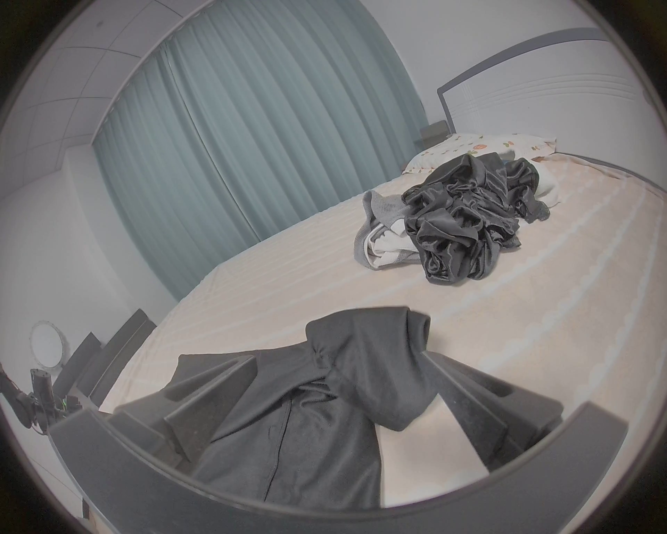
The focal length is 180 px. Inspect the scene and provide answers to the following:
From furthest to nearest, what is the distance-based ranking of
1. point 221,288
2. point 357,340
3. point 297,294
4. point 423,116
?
1. point 423,116
2. point 221,288
3. point 297,294
4. point 357,340

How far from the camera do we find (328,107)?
1.050 meters

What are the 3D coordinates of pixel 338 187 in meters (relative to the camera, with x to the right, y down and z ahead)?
(0.048, -0.623, 1.346)

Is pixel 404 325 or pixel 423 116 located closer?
pixel 404 325

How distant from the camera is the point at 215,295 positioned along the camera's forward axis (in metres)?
0.651

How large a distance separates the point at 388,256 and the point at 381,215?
7.5 cm

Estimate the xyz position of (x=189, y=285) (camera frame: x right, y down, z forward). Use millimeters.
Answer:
(-1742, 217, 1821)

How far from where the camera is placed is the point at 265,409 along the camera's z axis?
0.162 meters

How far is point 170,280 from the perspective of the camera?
1.794m

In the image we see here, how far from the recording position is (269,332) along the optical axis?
0.297m

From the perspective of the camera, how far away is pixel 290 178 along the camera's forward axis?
130.8 cm

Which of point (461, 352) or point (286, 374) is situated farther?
point (286, 374)

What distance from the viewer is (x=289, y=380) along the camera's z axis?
17.6 centimetres

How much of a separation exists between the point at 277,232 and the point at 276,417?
1506 millimetres

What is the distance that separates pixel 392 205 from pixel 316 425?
1.086 feet

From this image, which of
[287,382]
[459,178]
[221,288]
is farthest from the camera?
[221,288]

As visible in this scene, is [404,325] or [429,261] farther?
[429,261]

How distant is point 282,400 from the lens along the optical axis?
0.166 metres

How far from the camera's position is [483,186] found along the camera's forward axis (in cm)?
22.5

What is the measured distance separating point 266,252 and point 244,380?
0.840 metres

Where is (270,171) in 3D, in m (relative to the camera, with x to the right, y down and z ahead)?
(-0.495, -0.755, 1.276)

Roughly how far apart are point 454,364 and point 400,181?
37.99 inches

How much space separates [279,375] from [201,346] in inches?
12.05
